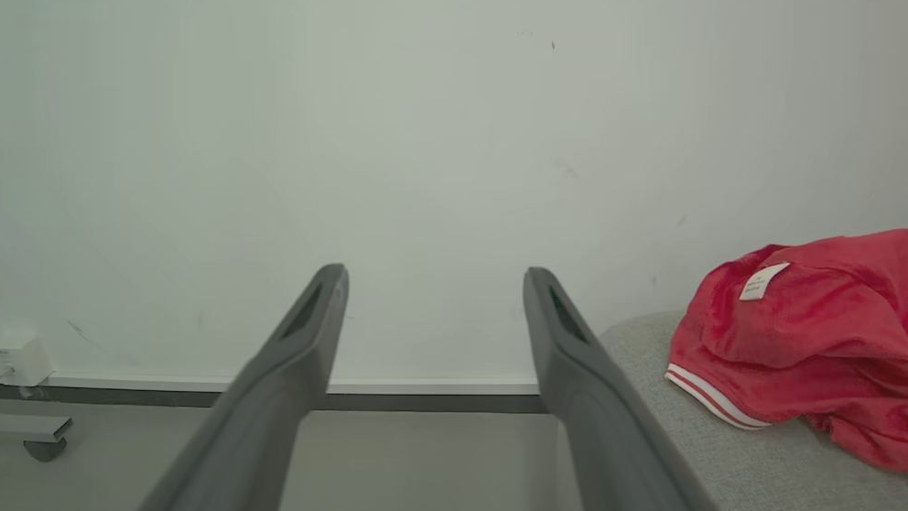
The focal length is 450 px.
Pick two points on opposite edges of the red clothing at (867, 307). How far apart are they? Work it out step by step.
True size ≈ 13.3 cm
Opposite edges: (844, 447), (880, 233)
Size in the image = sqrt((880 - 844)^2 + (447 - 233)^2) = 217 px
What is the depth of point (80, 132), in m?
0.676
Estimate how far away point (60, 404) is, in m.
0.893
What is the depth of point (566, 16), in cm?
54.7
